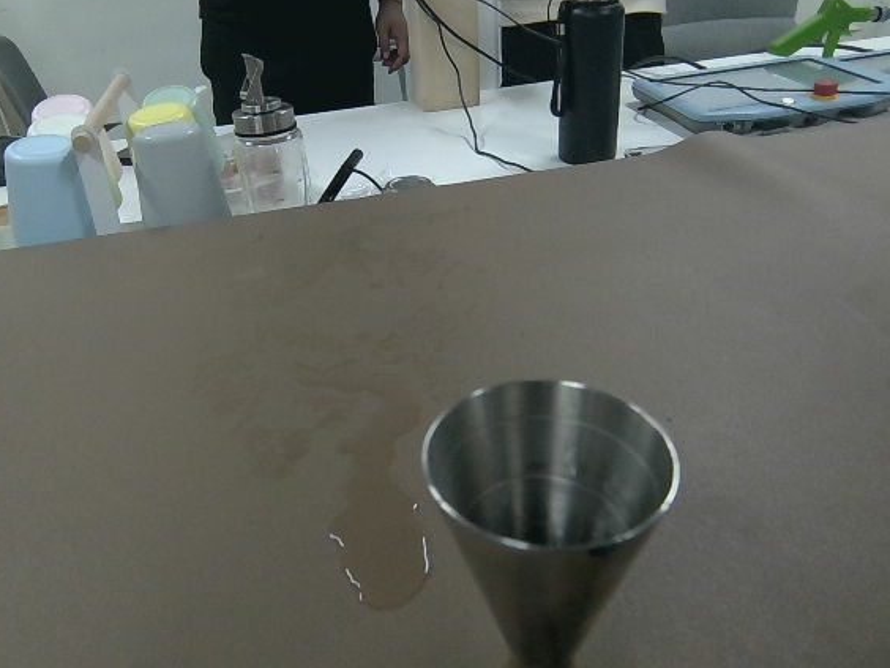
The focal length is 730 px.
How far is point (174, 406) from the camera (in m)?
0.357
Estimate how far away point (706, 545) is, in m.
0.258
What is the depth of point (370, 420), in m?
0.334
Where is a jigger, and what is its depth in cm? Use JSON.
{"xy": [551, 474], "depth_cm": 20.1}
